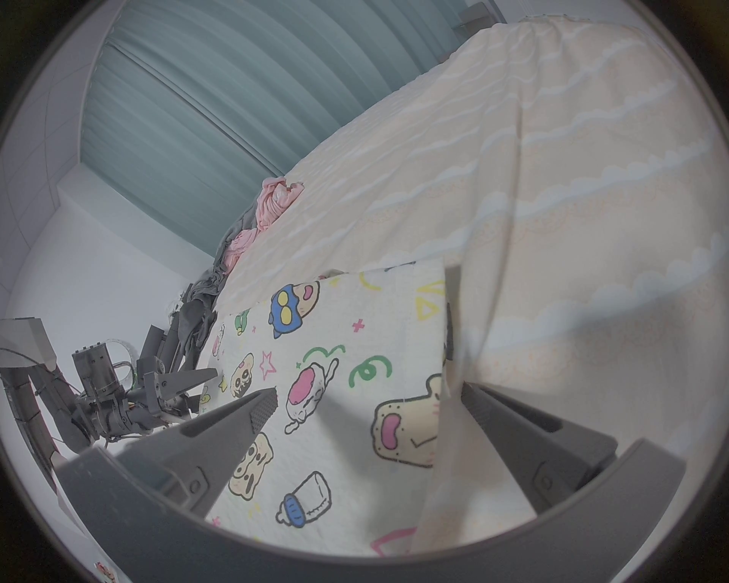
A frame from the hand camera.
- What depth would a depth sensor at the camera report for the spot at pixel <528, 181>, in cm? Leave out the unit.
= 9.9
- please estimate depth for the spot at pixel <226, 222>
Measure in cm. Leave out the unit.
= 171.7
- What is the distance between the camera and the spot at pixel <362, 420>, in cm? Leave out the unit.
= 7.7
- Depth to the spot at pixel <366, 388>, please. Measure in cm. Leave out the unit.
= 8.4
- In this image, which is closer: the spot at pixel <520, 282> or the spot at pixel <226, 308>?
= spot at pixel <520, 282>
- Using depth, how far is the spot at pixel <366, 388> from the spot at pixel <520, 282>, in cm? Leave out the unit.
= 9.2
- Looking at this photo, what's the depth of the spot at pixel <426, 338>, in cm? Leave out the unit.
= 8.0
